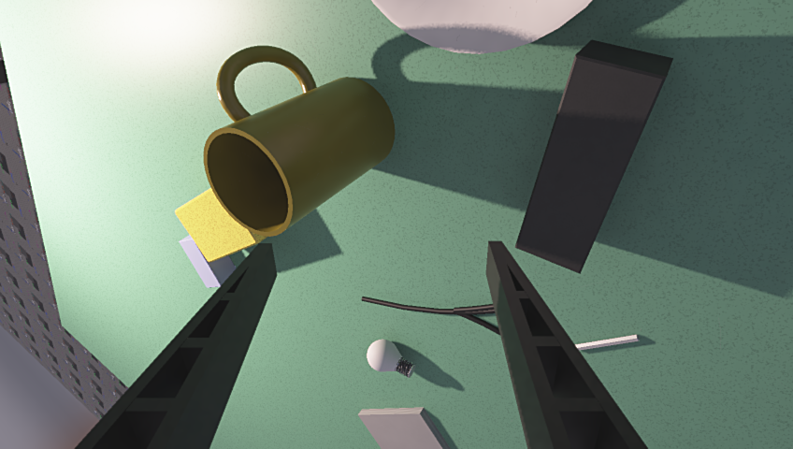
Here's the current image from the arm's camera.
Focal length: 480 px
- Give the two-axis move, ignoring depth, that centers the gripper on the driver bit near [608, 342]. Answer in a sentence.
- Translate 14.7 cm right and 13.9 cm down.
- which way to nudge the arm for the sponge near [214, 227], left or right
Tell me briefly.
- Easy: left.
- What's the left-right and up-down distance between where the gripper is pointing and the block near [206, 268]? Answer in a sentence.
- The offset is 20.4 cm left and 20.1 cm down.
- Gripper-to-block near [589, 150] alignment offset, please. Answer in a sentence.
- You'd go 9.8 cm right and 0.6 cm up.
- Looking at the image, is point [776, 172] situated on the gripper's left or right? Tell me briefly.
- Right!
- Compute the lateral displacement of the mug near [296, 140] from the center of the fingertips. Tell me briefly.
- Best guess: 5.1 cm left.
